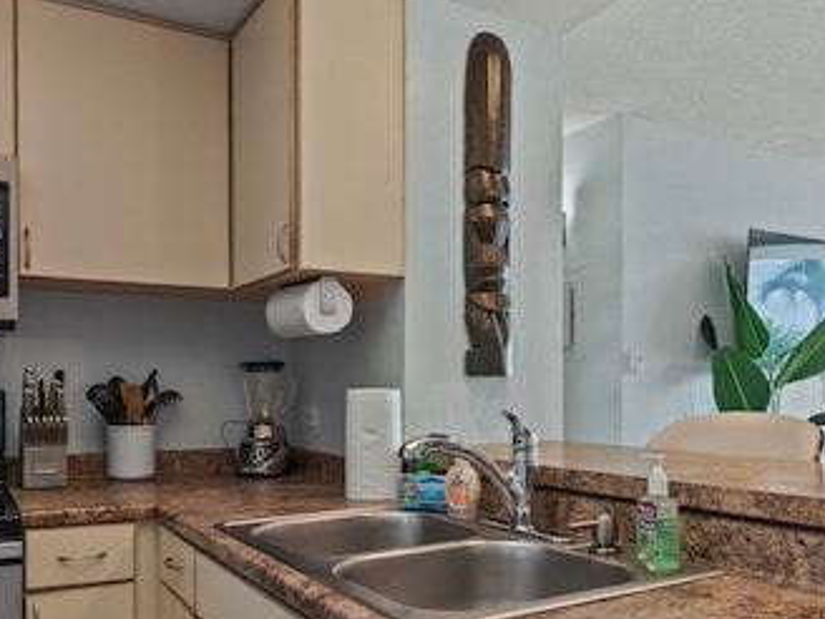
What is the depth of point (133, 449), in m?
2.25
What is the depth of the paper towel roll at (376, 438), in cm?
185.2
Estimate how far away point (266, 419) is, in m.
2.37
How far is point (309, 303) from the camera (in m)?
1.97
